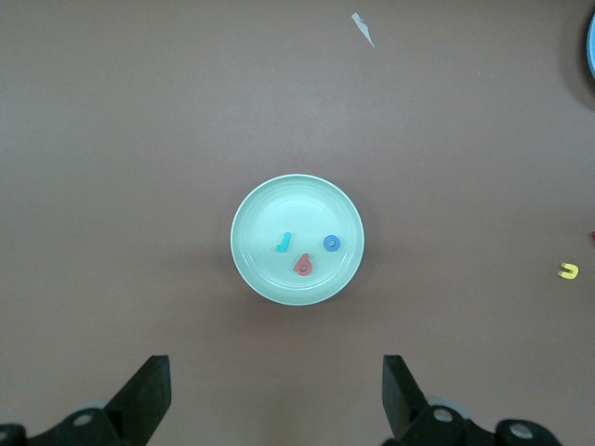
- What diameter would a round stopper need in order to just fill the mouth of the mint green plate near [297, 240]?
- 18.6 centimeters
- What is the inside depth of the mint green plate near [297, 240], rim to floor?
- 2.2 centimeters
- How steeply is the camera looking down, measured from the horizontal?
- 82 degrees
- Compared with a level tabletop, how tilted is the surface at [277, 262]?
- 3 degrees
